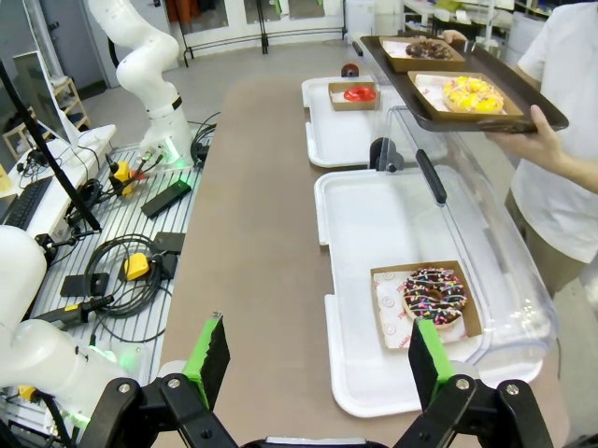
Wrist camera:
less depth (pixel (254, 376) vs pixel (593, 288)): pixel (254, 376)
estimated 3D distance, pixel (203, 117) to pixel (25, 287) (inches): 105
pixel (306, 176) to pixel (254, 376) straight line (inches): 17
extra camera distance pixel (203, 117) compared to pixel (506, 269) (inches): 95
pixel (25, 287) compared to pixel (31, 203), nearer: pixel (25, 287)
pixel (306, 176) distance from viewpoint (inches): 28
3D distance between pixel (31, 203) and pixel (506, 269) (inches): 52
